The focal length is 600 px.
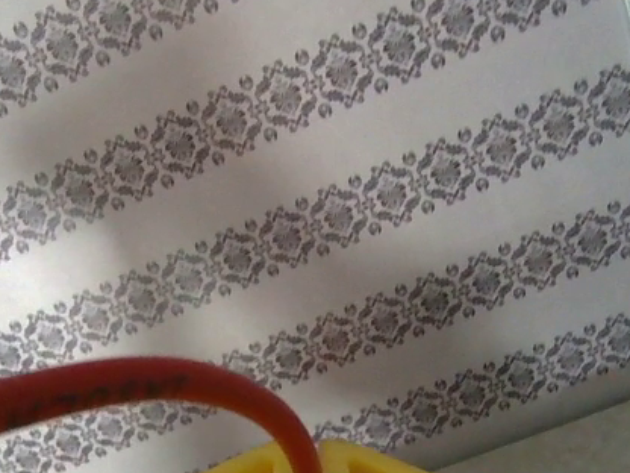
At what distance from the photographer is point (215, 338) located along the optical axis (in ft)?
2.22

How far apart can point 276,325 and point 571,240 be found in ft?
1.09

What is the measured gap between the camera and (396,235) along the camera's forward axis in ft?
2.10

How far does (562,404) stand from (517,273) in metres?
0.18

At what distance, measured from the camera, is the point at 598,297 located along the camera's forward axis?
66.4cm

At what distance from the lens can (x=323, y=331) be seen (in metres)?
0.68

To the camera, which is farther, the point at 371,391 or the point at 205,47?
the point at 371,391

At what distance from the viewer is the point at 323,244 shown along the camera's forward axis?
0.64 meters

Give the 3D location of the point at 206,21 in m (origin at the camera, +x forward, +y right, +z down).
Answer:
(0.569, -0.103, -0.204)

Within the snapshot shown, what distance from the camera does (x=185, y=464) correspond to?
2.397 ft

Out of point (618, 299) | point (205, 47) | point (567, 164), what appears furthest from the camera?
point (618, 299)

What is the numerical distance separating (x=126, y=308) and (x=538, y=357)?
474 mm

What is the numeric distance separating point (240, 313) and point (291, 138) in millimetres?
204

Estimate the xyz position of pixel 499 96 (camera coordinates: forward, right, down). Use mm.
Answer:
(591, 181, -138)

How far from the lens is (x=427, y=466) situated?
72.7 centimetres

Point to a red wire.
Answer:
[44,400]

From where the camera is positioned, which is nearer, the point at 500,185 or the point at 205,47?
the point at 205,47

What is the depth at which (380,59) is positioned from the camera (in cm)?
58.0
